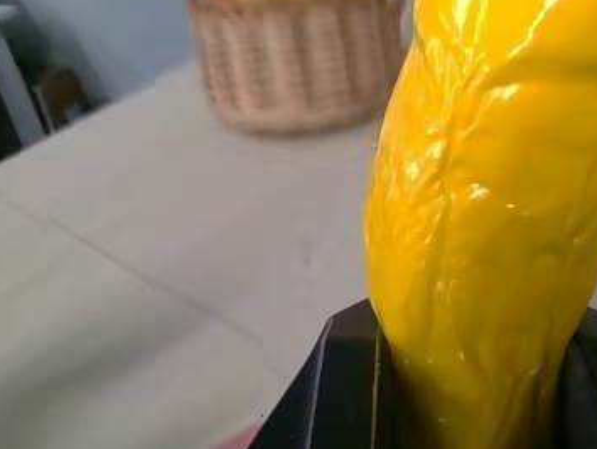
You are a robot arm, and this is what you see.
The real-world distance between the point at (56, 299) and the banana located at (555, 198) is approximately 45 centimeters.
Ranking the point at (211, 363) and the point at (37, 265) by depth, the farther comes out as the point at (37, 265).
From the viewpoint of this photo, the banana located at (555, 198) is 6 centimeters away.
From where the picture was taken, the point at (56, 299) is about 47 centimeters away.
